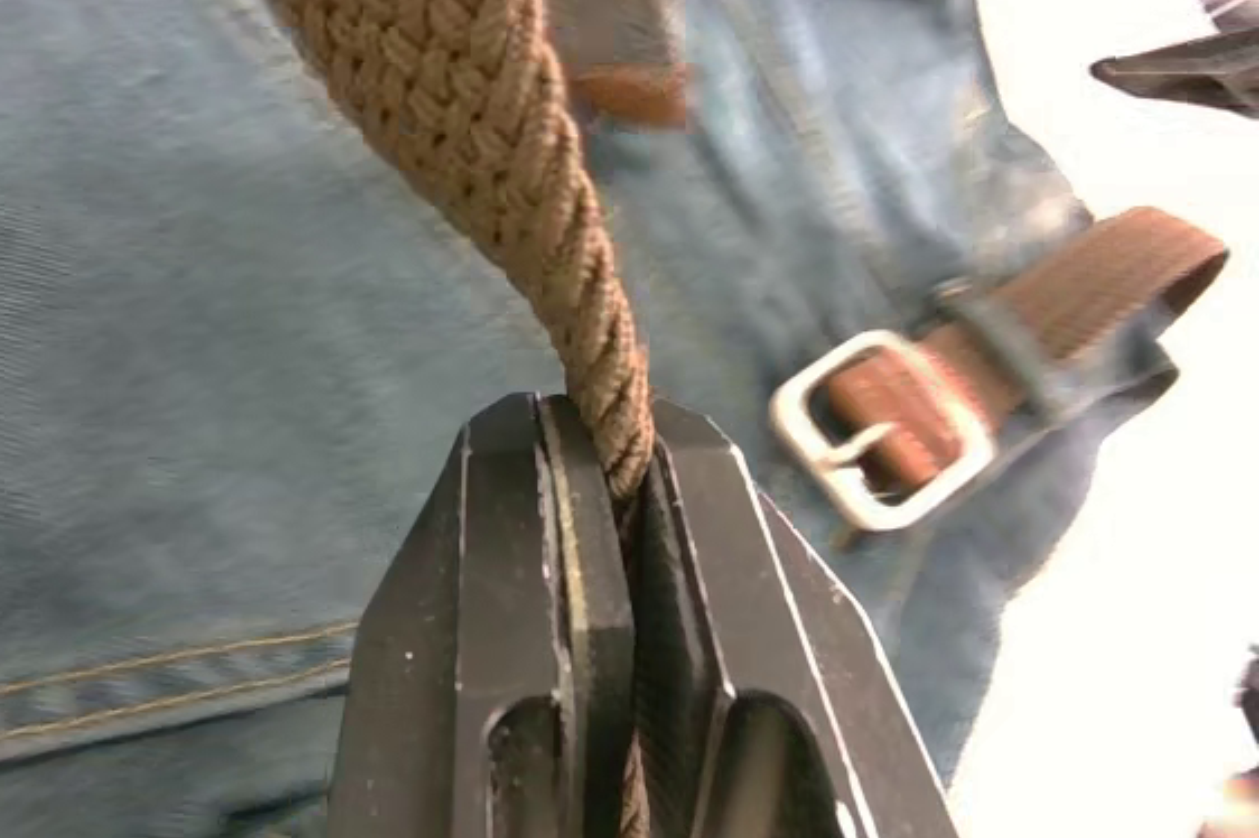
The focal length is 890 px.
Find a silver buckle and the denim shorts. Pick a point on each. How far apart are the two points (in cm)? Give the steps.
Silver buckle: at (834, 462), depth: about 22.1 cm
Denim shorts: at (162, 352), depth: about 17.5 cm
Offset across the image: about 15.1 cm
Depth offset = 22.1 - 17.5 = 4.6 cm
Distance = sqrt(offset across the image^2 + depth offset^2) = sqrt(15.1^2 + 4.6^2) = 15.8 cm
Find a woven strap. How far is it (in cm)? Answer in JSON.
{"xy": [1141, 256], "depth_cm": 27.5}
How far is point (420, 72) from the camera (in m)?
0.070
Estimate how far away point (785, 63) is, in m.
0.286
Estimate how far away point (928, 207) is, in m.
0.289
